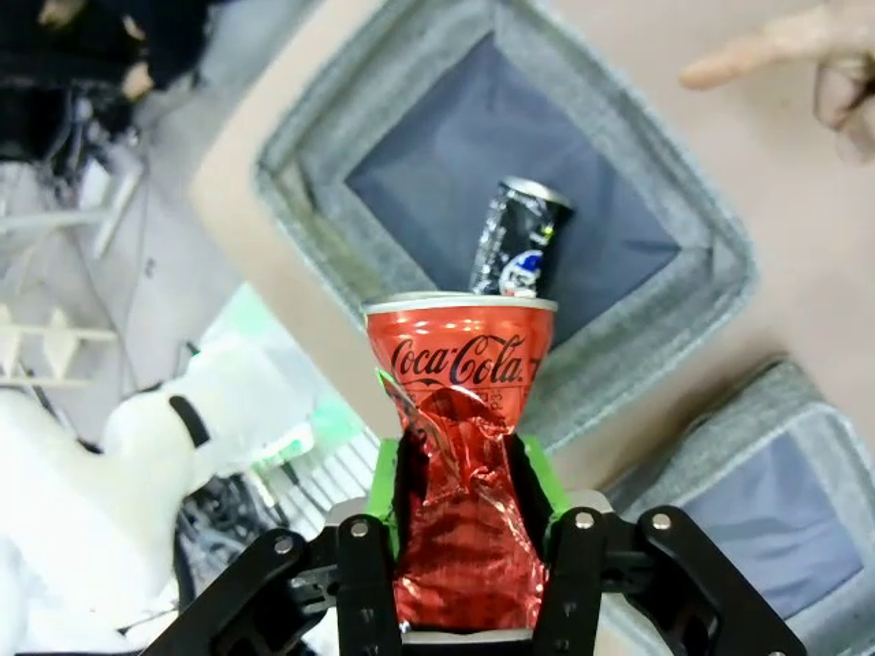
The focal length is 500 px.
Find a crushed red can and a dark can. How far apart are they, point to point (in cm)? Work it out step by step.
Crushed red can: at (462, 354), depth ≈ 13.3 cm
Dark can: at (527, 215), depth ≈ 30.0 cm
Gap across the image ≈ 9.5 cm
Depth gap = 30.0 - 13.3 = 16.7 cm
Distance = √(gap across the image² + depth gap²) = √(9.5² + 16.7²) = 19.2 cm
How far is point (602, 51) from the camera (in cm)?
30.2
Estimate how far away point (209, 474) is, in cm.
47.0
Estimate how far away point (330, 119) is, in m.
0.354
